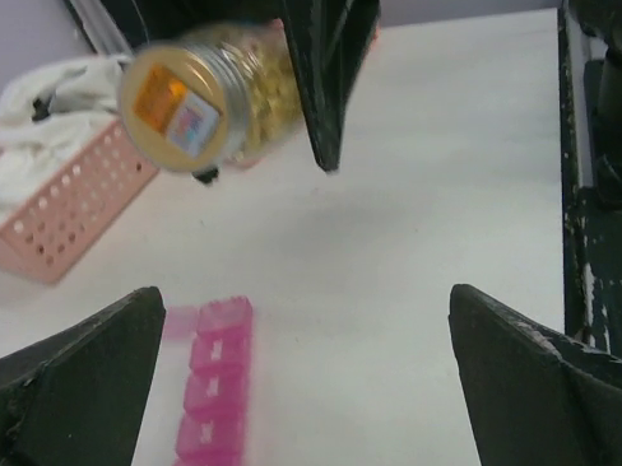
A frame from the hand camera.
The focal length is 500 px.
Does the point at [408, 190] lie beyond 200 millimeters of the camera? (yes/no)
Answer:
yes
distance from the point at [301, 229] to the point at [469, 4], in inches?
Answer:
17.4 inches
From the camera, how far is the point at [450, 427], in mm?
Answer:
284 millimeters
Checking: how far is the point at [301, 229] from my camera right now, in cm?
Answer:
43.0 centimeters
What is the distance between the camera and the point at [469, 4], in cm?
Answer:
66.3 centimeters
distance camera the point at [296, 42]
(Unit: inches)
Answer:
6.8 inches
